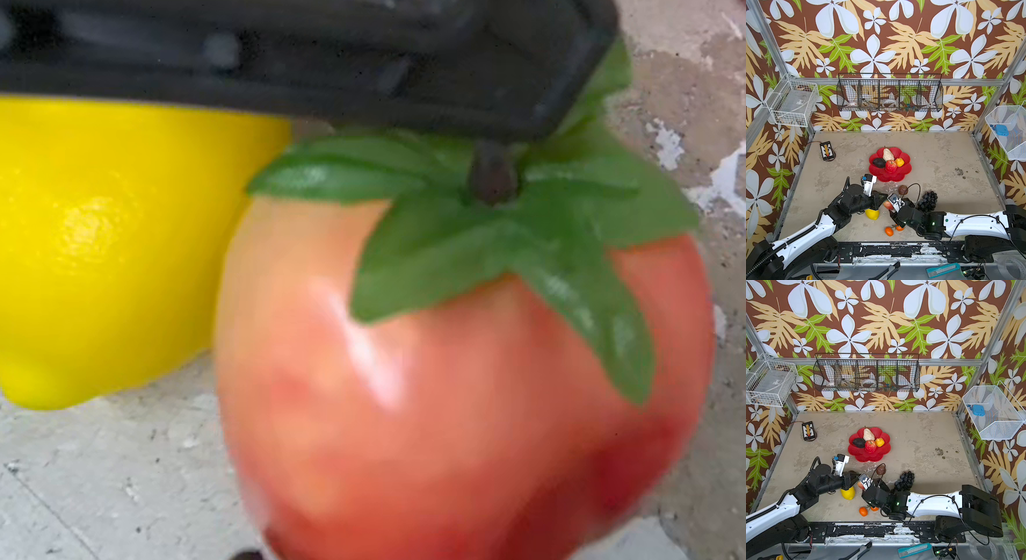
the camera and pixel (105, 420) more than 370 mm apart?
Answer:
nope
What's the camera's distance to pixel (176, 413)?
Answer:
207 mm
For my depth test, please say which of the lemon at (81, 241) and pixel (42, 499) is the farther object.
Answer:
pixel (42, 499)
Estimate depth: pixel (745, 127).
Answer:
223 mm
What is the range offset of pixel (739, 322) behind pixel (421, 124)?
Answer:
136 mm
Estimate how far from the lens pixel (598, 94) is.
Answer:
92 mm
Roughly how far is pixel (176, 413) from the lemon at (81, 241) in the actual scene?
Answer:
59 mm
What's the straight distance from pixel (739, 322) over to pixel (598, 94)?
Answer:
141 mm
